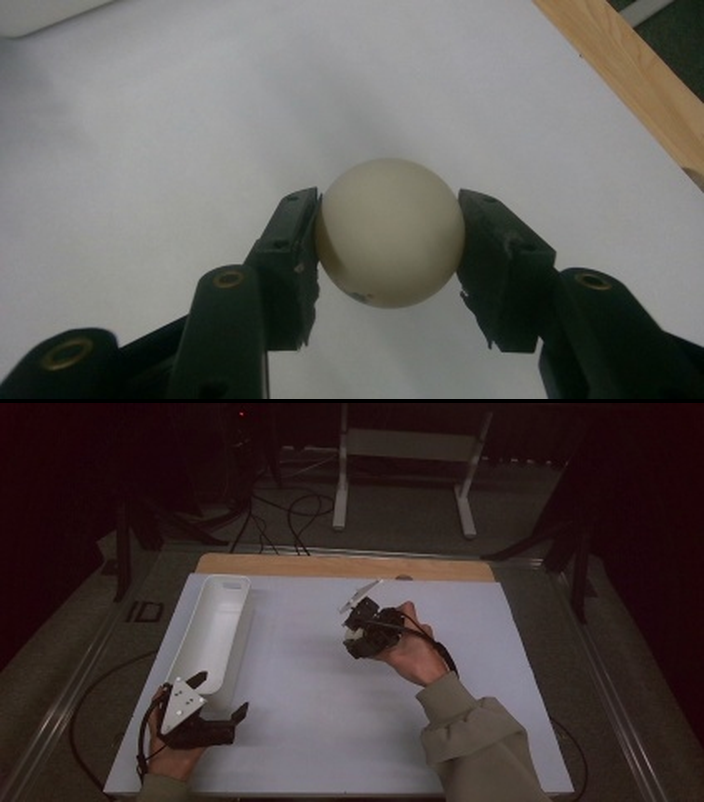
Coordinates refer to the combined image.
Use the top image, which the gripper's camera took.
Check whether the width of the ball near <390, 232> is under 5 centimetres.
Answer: Yes.
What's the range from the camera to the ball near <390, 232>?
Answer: 0.087 metres.
